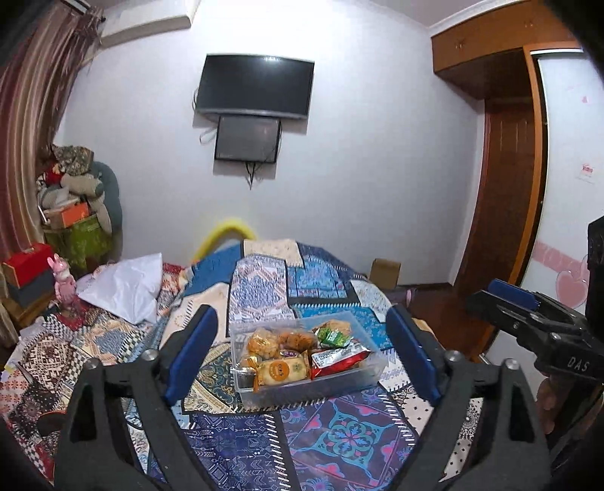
Q1. Depth ordering question: the surface at 144,364 in front of the surface at 187,169 relative to the camera?
A1. yes

Q2. From this vantage point, how far off is the surface at 215,434? (Unit: millimeters)
A2. 241 mm

Q3. Which of these two is further from the camera: the surface at 377,350, the surface at 272,364?
A3. the surface at 377,350

Q4. Depth of the surface at 454,218 from the viewer? (Unit: millimeters)
A4. 1853 mm

